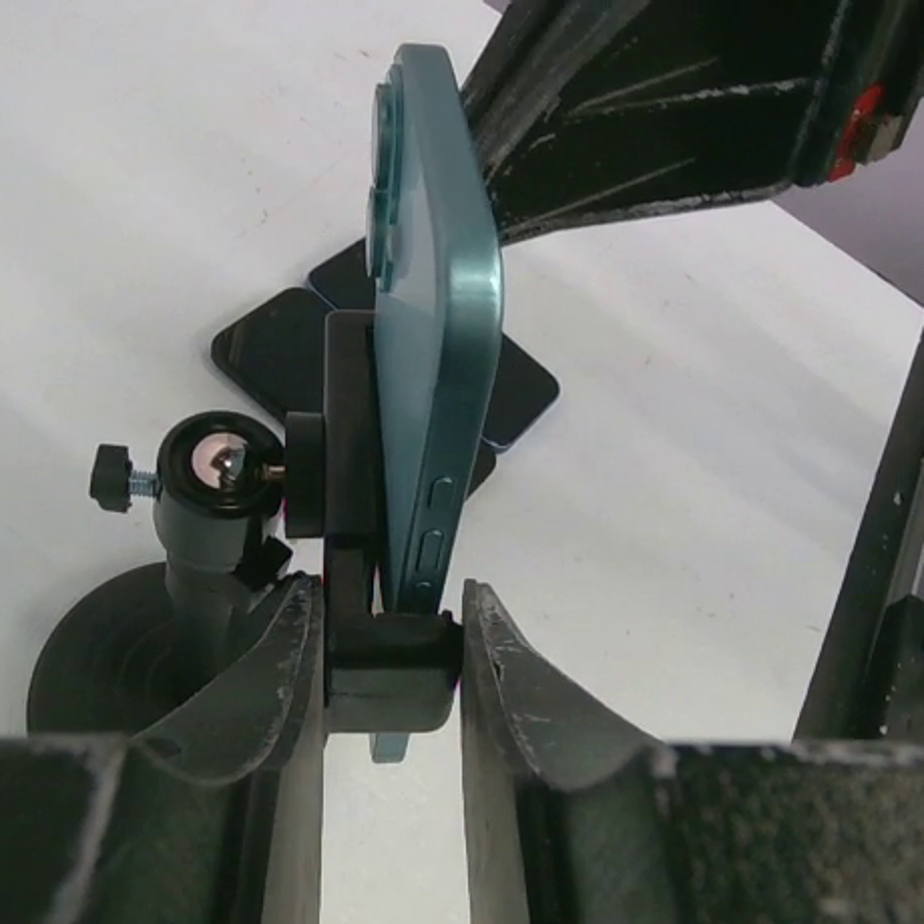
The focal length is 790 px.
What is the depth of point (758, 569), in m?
0.435
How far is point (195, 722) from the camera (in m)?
0.082
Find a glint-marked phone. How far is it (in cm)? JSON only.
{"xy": [432, 232], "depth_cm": 9.8}
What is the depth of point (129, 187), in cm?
43.9
